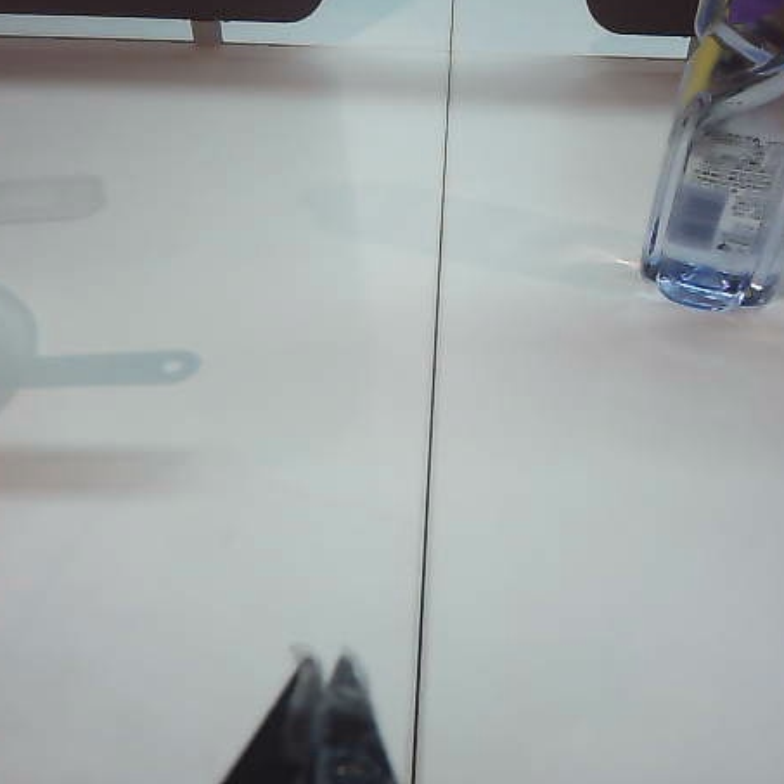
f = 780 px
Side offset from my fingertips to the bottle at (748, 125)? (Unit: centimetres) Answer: 14.3 to the right
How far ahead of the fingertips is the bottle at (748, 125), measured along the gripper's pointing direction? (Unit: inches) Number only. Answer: 10.4
